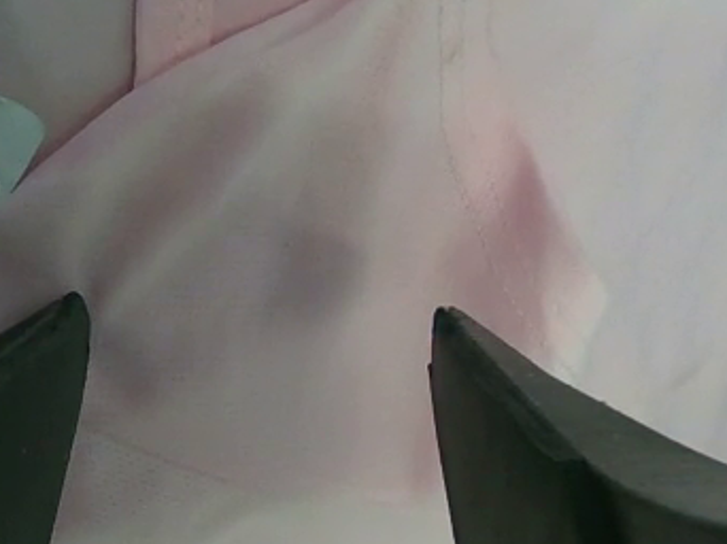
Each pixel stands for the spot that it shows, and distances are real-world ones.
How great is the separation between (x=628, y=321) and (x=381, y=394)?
0.336 feet

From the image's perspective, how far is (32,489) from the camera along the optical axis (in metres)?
0.119

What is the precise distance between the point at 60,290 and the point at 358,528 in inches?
4.54

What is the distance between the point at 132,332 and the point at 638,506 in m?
0.110

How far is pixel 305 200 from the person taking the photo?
0.557 ft

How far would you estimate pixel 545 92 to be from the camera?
0.207 meters

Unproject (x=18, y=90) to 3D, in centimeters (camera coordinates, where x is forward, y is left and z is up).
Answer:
(13.0, 5.6, 3.0)

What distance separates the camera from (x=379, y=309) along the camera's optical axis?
0.193 meters

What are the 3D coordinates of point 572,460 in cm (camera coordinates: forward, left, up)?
(8.4, -2.0, -1.8)

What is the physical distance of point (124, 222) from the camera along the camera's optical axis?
14.6 centimetres

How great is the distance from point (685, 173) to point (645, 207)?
19 millimetres

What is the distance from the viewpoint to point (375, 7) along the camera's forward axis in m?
0.163

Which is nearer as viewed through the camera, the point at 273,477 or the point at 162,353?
the point at 162,353

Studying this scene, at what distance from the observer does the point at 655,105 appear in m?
0.237

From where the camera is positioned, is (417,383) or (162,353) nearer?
(162,353)

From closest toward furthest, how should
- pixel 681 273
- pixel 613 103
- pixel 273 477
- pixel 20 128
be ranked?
pixel 20 128
pixel 273 477
pixel 613 103
pixel 681 273

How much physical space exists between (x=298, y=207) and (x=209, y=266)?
0.074 ft

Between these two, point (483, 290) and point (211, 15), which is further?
point (483, 290)

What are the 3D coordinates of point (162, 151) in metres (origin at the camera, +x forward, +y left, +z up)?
(0.146, 0.036, 0.022)

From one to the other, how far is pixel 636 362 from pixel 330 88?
0.163 m

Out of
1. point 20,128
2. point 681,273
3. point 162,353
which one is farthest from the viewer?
point 681,273

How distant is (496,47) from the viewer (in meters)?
0.192

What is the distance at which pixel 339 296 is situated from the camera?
184 mm
